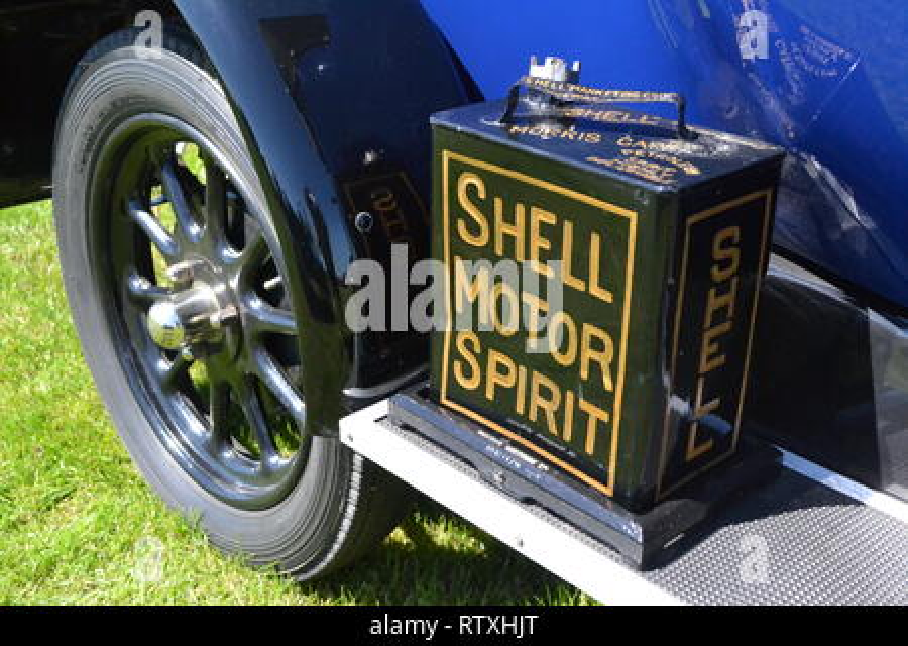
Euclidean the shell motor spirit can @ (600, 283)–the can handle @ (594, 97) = 0.15m.
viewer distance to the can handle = 1.24m.
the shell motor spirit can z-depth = 1.20m.
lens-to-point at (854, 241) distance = 1.28m.
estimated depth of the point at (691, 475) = 1.28m.
